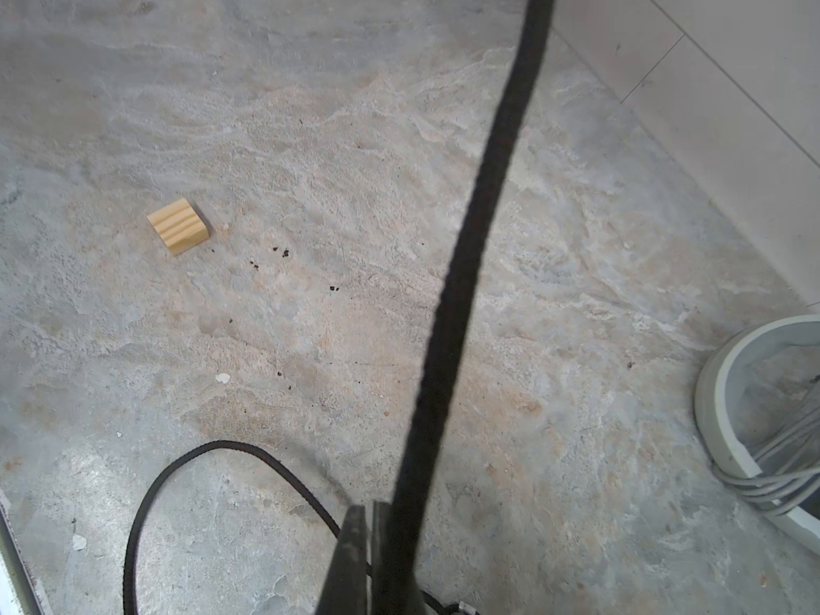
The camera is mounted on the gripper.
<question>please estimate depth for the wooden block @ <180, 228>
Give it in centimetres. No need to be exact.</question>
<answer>26 centimetres</answer>
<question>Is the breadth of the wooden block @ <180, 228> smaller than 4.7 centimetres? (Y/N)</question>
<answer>Y</answer>
